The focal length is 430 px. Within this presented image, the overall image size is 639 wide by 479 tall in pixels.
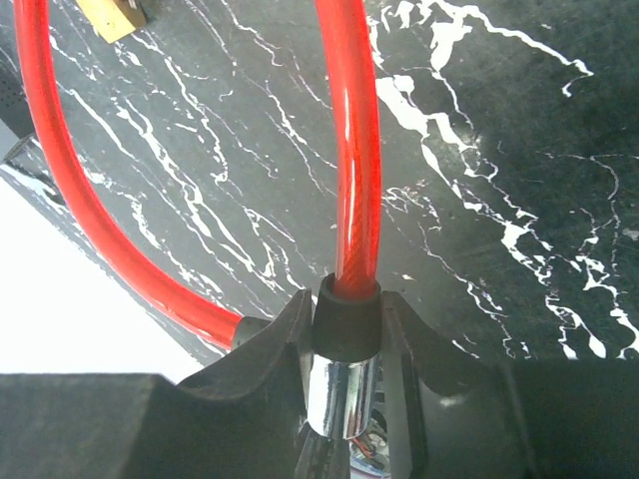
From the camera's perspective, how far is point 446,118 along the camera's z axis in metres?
0.162

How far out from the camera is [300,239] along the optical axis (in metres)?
0.279

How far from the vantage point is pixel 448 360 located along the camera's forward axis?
0.081 metres

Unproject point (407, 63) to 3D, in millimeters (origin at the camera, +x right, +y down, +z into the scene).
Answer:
(33, -65, 158)

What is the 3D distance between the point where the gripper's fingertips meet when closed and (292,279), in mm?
173

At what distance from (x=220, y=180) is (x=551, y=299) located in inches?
8.15

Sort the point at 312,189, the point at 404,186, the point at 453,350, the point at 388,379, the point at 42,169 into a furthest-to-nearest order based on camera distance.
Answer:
the point at 42,169, the point at 312,189, the point at 404,186, the point at 388,379, the point at 453,350

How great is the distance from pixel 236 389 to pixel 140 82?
0.811ft

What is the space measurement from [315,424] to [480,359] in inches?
5.46

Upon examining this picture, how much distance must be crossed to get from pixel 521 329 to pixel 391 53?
0.492 feet

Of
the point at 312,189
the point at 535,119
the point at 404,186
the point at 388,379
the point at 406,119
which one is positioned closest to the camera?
the point at 388,379

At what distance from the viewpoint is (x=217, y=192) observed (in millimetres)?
300

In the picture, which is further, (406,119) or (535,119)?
(406,119)

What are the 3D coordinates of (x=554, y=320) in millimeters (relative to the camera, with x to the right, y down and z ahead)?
(112, 39, 197)

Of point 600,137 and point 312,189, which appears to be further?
point 312,189

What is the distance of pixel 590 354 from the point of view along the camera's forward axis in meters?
0.198

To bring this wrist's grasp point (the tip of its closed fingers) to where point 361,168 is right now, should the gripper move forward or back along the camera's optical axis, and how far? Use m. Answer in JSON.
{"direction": "back", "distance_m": 0.030}

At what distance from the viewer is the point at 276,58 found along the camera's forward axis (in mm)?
193

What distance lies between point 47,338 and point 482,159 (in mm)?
646

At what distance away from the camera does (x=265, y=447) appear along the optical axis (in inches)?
2.47

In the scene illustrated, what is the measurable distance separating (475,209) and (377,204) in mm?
76

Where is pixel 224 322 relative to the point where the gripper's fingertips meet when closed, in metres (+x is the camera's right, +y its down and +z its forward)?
(-0.041, 0.013, 0.018)

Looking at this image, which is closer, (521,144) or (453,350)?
(453,350)

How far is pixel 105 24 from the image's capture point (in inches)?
8.93

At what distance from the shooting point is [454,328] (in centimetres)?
24.6

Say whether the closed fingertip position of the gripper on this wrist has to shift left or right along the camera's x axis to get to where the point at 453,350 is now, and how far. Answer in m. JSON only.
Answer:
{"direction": "right", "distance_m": 0.023}

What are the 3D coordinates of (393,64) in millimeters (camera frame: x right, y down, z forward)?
(28, -66, 161)
